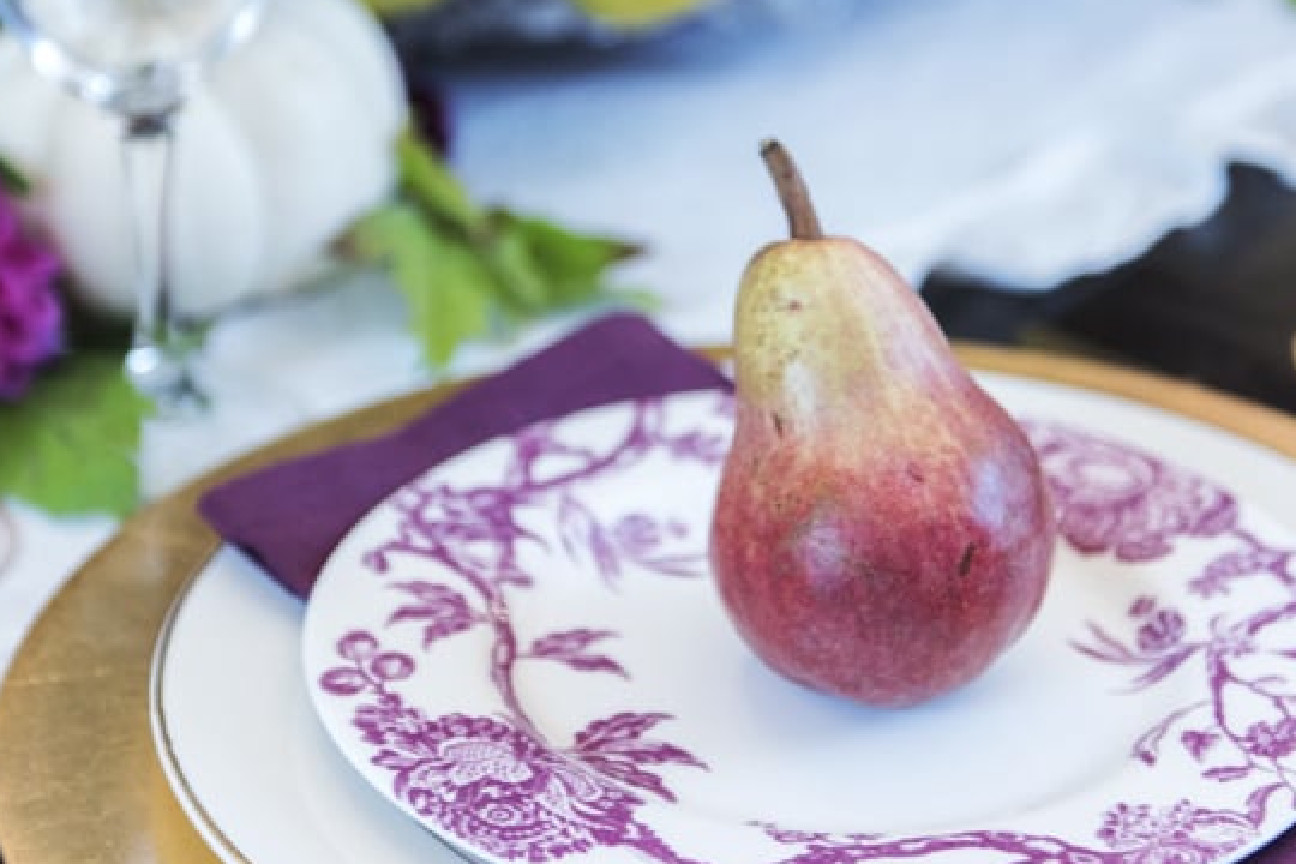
Before I pick it up, is the red pear wider than 4.6 centimetres? True or false? true
Looking at the picture, what's the actual width of the wine glass stem located at (x=154, y=272) in centimeters? 0.9
wondering how long the white pumpkin located at (x=229, y=152) is
In centimeters, please. 10.0
Going by actual dimensions, which is the bigger object here, the wine glass stem located at (x=154, y=272) or the red pear? red pear
Work out how far the wine glass stem located at (x=154, y=272) is from the camera's viewpoint. In centimeters, please. 105.7
Give the depth of the white pumpkin located at (x=229, y=152) relative to the camera. In centimeters, please. 108.0
